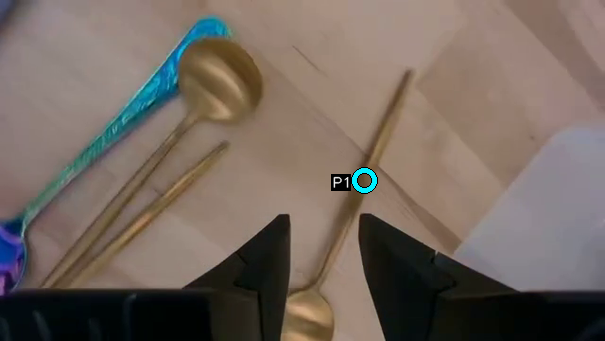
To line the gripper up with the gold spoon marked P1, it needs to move 2.6 cm to the right.
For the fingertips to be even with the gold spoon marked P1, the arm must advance 6.8 cm.
